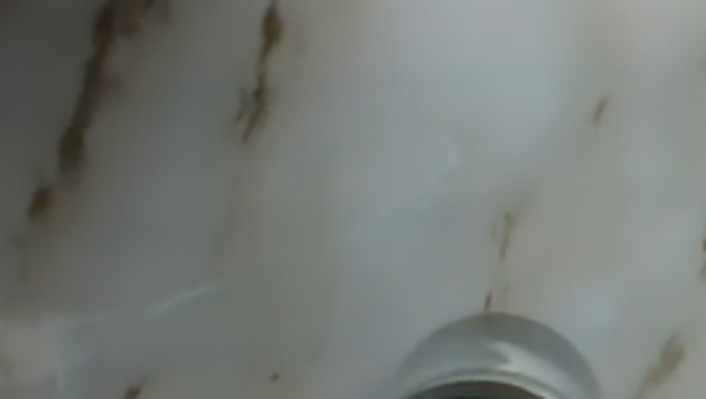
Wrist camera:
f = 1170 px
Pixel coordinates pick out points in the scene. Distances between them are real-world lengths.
the spot at pixel [155, 189] distance from the spot at pixel [556, 100]: 12.5 centimeters
the spot at pixel [363, 131] distance from the spot at pixel [571, 116]: 6.3 centimeters
the spot at pixel [48, 142] distance from the spot at pixel [227, 374]: 8.9 centimeters
depth at the spot at pixel [363, 131]: 35.5 centimeters
the spot at pixel [48, 142] camera distance: 37.3 centimeters
